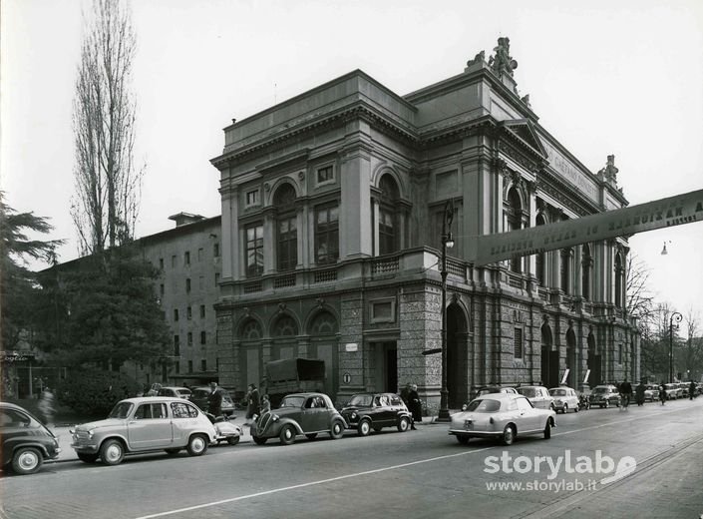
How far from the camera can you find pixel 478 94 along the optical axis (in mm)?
32094

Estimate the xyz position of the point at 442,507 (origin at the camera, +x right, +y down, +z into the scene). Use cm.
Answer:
(138, 378, 890)

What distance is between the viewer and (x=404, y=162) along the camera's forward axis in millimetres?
33219

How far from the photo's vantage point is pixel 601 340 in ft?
165

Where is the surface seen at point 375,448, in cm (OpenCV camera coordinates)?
(65, 517, 1595)

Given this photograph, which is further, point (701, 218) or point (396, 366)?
point (396, 366)

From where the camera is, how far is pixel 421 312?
87.6ft

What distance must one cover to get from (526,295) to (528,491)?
26.1 m

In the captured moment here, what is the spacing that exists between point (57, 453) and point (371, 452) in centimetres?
746

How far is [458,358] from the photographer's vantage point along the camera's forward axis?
3073cm

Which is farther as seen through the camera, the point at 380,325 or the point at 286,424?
the point at 380,325

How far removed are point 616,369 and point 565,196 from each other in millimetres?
18238

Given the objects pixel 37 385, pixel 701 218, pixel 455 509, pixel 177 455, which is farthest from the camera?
pixel 37 385

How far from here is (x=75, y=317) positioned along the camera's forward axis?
25.6 metres

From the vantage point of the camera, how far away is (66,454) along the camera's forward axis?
612 inches

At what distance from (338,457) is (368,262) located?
15926mm

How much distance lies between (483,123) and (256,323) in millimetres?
17451

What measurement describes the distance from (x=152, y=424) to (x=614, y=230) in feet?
59.6

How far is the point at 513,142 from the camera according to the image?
34125 mm

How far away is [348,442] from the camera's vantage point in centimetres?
1767

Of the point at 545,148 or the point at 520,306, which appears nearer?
the point at 520,306

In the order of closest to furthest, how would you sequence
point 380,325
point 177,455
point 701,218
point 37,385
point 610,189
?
point 177,455
point 701,218
point 380,325
point 37,385
point 610,189

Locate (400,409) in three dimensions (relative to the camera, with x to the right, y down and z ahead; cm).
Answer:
(176, 540, 2098)
